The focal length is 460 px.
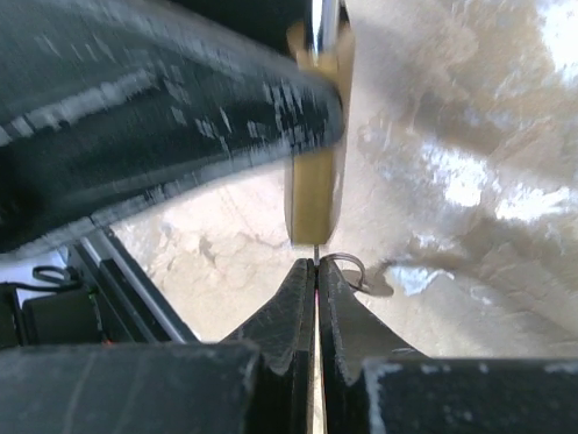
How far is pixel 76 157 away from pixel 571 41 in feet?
0.452

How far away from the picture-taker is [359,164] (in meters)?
0.198

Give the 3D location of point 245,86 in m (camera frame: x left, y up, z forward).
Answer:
(0.008, 0.024, 0.085)

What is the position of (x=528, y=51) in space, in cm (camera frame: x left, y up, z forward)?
(-7.6, 5.2, 13.9)

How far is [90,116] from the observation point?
0.295 ft

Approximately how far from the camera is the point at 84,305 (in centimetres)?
43.5

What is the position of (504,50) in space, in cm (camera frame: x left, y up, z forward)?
(-7.1, 5.5, 14.5)

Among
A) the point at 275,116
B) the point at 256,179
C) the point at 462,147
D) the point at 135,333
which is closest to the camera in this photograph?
the point at 275,116

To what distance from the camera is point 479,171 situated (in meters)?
0.156

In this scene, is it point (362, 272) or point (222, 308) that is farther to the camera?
point (222, 308)

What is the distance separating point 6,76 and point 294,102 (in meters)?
0.053

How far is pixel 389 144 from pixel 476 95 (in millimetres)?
41

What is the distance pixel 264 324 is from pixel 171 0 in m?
0.103

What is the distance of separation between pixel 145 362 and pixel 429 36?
0.165m

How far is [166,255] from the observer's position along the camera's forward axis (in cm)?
35.7

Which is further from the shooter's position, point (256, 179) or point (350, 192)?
point (256, 179)

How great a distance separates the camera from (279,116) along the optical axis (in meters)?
0.088

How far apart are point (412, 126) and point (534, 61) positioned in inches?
1.95

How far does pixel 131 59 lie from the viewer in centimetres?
8.3

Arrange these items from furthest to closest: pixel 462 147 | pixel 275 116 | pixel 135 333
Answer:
pixel 135 333, pixel 462 147, pixel 275 116

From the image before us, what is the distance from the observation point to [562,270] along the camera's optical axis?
0.138 m

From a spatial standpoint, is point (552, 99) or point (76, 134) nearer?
point (76, 134)

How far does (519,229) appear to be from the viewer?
0.147m
